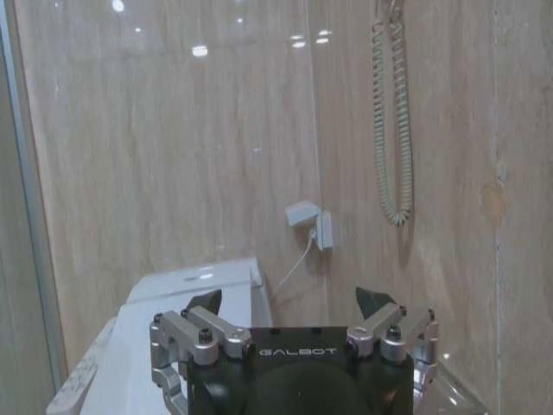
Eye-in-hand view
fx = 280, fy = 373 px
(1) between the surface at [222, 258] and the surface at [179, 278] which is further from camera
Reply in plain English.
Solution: The surface at [222, 258] is the more distant one.
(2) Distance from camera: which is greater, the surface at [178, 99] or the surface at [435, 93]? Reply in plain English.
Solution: The surface at [178, 99] is further.
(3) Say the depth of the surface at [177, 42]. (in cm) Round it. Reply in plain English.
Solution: Depth: 106cm.
